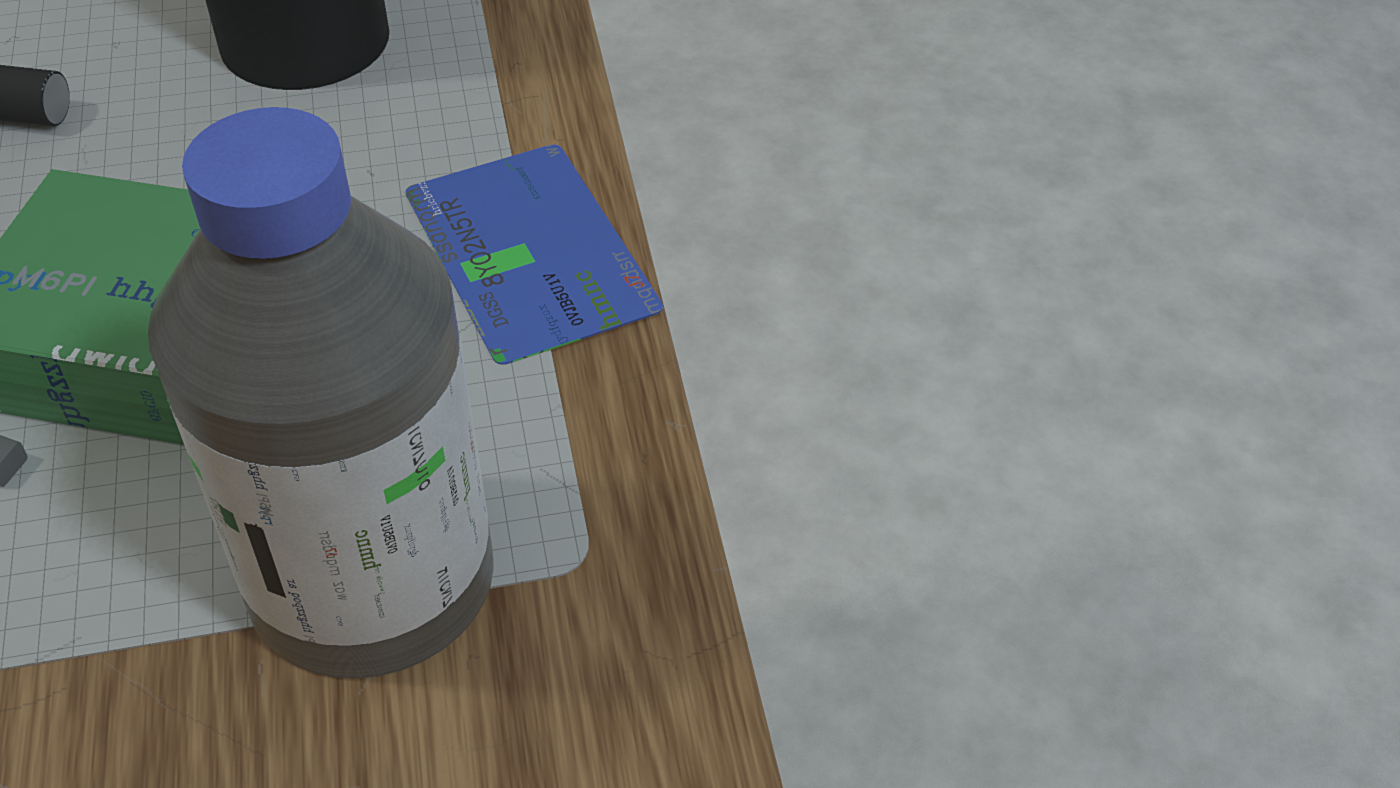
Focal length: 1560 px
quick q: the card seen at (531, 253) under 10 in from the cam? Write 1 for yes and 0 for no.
0
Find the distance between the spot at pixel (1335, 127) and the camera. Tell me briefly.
Estimated at 64.6 in.
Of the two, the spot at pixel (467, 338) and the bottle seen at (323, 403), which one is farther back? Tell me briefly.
The spot at pixel (467, 338), by depth.
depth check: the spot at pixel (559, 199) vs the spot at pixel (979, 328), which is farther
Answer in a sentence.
That would be the spot at pixel (979, 328).
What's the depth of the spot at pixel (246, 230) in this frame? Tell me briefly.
Close to 11.7 in.
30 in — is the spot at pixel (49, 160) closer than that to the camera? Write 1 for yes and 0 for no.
1
